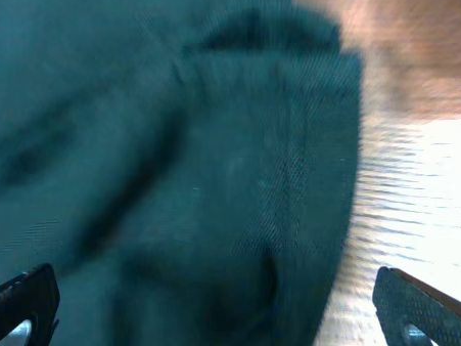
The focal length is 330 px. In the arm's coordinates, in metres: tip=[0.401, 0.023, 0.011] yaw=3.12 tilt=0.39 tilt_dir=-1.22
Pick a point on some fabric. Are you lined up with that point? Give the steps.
Fabric: at (129, 115)
Going straight down, the gripper lands at: (233, 252)
Error right in the image: about -0.042 m
Error up in the image: about 0.050 m
Image right, in the arm's axes = (cos(yaw), sin(yaw)) = (cos(3.12), sin(3.12)) = (-1.000, 0.022)
Image up, in the arm's axes = (-sin(yaw), cos(yaw)) = (-0.022, -1.000)
Move = error right * image right + error up * image up = -0.042 * (-1.000, 0.022) + 0.050 * (-0.022, -1.000) = (0.041, -0.051) m
Goal = tip + move = (0.401, 0.023) + (0.041, -0.051) = (0.442, -0.028) m
Length of the move = sqrt(0.041^2 + (-0.051)^2) = 0.065 m
Lined up (within 0.02 m)? 0.065 >= 0.02, so no
